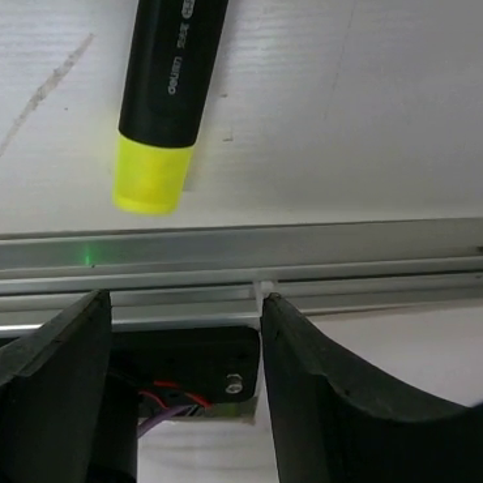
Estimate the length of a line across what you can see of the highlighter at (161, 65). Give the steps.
Real size ≈ 2.6 cm
Opposite edges: (129, 59), (210, 74)
Size in the image = sqrt((210 - 129)^2 + (74 - 59)^2) = 82 px
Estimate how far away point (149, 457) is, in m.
0.402
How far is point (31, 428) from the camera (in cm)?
8.3
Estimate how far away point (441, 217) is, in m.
0.232
